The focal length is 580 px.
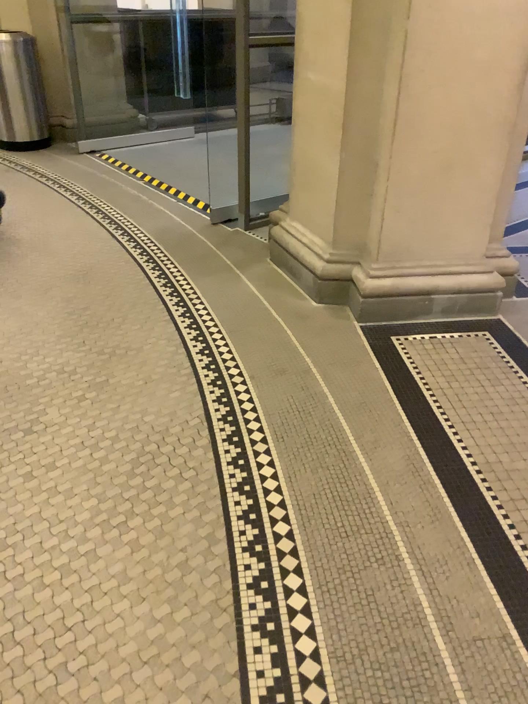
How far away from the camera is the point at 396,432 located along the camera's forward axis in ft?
7.15

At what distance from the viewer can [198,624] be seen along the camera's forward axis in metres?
1.51

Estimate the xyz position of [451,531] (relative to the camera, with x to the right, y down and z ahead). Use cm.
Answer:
(57, 57, 178)

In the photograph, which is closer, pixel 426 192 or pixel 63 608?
pixel 63 608

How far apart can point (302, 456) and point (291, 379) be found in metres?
0.48

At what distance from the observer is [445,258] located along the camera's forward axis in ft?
9.38

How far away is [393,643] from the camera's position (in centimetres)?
148

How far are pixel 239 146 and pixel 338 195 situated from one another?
1152 mm

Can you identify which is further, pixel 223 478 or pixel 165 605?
pixel 223 478

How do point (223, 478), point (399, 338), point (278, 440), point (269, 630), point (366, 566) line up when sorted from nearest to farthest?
1. point (269, 630)
2. point (366, 566)
3. point (223, 478)
4. point (278, 440)
5. point (399, 338)

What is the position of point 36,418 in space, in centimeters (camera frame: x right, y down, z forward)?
(-87, 28, 222)

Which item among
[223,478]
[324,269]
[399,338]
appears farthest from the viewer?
[324,269]

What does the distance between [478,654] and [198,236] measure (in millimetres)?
3000

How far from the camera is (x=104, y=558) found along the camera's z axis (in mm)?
1680

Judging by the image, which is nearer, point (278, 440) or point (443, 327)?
point (278, 440)

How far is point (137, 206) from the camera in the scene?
4.37 metres

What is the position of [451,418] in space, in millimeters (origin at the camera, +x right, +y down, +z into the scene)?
(729, 285, 2260)

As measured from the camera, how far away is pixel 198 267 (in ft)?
11.3

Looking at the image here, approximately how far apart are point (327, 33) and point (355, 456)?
1922mm

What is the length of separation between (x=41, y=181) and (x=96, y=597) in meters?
4.12

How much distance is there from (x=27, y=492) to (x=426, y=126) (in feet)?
7.02

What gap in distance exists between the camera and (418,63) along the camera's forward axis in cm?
239

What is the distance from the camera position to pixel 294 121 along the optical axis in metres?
3.03
